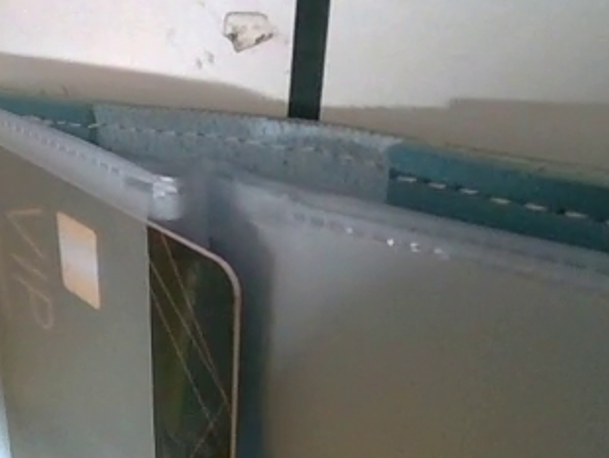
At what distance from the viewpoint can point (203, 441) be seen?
0.087 metres

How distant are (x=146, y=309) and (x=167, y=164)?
1.7cm

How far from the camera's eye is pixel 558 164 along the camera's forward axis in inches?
2.68

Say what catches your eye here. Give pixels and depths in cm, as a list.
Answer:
- black card (195, 388): 8.5 cm

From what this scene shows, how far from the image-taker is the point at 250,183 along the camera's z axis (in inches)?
3.11

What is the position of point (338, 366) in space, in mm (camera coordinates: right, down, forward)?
(3, 14, 78)

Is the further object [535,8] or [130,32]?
[130,32]

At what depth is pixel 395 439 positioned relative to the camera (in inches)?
3.02

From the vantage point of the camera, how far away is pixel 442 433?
0.241 ft

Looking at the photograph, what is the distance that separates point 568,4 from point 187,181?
0.128 feet

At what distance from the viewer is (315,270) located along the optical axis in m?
0.077

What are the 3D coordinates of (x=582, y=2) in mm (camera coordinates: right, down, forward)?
(21, -18, 64)

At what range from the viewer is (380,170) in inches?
2.90

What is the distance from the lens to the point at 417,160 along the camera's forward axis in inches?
2.84

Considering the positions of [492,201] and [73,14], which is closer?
[492,201]

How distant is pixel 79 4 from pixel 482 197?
58 mm

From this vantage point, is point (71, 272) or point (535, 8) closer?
point (535, 8)

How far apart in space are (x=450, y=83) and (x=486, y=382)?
0.087 feet
